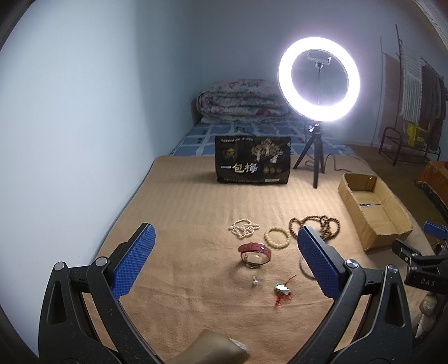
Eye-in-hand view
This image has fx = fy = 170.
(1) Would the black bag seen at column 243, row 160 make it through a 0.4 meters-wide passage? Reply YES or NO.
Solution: YES
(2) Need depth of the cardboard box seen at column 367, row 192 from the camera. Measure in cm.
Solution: Estimated at 44.1 centimeters.
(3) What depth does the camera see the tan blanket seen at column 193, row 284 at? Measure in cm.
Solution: About 27.5 centimeters from the camera.
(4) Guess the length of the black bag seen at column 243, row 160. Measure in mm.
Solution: It's about 232 millimeters long.
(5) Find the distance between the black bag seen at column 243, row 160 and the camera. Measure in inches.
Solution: 20.8 inches or so.
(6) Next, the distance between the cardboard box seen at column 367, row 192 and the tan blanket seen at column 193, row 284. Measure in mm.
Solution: About 594 millimeters.
